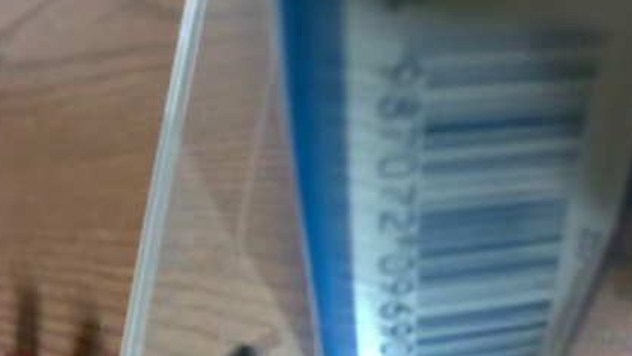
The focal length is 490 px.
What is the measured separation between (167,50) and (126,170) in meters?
0.078

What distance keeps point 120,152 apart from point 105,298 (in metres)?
0.091

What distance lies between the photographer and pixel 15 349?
0.348 m

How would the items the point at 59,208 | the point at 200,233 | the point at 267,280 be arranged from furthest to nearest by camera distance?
the point at 59,208 → the point at 200,233 → the point at 267,280

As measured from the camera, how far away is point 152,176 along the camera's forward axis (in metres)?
0.296

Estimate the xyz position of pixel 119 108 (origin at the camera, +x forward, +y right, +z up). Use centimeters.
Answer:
(32.7, -12.5, 4.4)

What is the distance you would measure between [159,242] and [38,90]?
0.193 m

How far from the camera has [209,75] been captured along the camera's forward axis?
0.279m

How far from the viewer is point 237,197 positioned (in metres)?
0.252

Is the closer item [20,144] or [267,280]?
[267,280]

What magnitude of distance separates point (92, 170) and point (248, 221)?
145mm

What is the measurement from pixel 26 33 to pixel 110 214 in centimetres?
19.9

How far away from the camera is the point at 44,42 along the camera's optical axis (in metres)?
0.397

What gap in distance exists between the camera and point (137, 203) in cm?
30.1

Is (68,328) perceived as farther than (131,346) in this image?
Yes

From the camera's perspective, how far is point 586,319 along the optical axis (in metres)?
0.154

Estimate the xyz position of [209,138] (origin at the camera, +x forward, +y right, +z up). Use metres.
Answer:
(0.270, -0.057, 0.021)

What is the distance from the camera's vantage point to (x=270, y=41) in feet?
0.846

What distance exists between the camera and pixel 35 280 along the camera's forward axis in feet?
1.149

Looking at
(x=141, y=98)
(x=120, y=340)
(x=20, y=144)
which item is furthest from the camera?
(x=20, y=144)

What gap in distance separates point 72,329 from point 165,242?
0.329 feet

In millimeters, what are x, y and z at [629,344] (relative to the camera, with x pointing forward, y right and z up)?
(146, 102, -54)

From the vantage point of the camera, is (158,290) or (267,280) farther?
(158,290)
